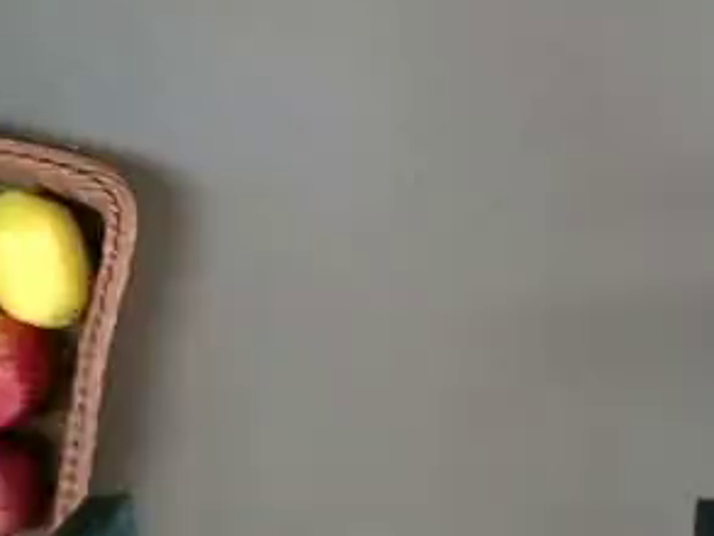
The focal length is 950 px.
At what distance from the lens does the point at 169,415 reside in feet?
2.05

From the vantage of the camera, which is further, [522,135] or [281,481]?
[281,481]

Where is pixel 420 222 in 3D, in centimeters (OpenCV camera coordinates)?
(4.1, -2.9, 58.8)

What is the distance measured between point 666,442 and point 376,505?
0.19 metres

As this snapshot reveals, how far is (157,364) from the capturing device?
0.62 m

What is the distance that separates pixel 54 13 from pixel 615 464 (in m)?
0.45

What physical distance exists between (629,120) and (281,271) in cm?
23.6

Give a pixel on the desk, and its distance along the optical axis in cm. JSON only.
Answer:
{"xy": [493, 96], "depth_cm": 57.2}

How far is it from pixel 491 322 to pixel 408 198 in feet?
0.31

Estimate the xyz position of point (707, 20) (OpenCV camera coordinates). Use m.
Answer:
(0.214, -0.151, 0.549)

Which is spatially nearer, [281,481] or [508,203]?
[508,203]

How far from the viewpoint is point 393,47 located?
1.888 feet

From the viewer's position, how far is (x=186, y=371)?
2.031 ft

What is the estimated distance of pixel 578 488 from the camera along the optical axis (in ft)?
1.96

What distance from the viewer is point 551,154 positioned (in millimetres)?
572

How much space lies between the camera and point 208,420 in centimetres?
62.2

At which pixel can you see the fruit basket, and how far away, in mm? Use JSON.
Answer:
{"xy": [103, 315], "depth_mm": 566}

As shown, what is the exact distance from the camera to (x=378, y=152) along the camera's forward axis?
586mm
